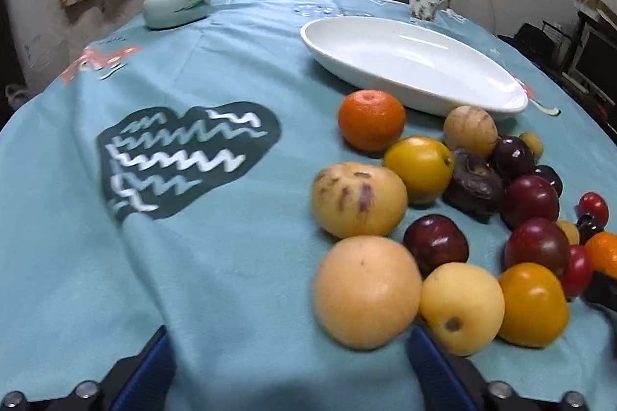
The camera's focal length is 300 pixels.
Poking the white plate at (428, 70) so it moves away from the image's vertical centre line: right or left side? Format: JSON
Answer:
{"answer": "left"}
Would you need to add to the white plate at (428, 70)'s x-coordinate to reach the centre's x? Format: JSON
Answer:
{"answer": "no"}
